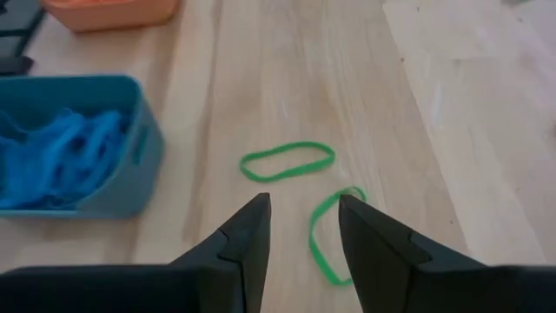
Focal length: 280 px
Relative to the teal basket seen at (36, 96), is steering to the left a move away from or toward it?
Toward
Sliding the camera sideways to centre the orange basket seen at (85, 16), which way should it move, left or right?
Left
